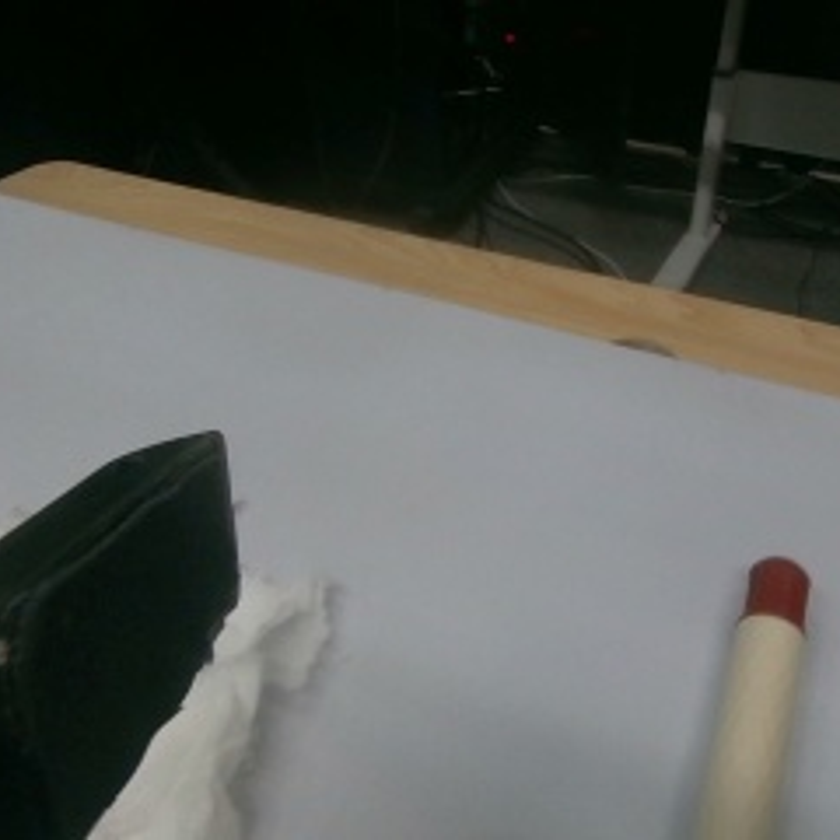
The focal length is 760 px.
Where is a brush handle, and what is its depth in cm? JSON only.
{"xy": [754, 698], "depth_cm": 24.0}
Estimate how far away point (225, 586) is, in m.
0.09
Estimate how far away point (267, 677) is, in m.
0.25
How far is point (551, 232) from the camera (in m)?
1.83
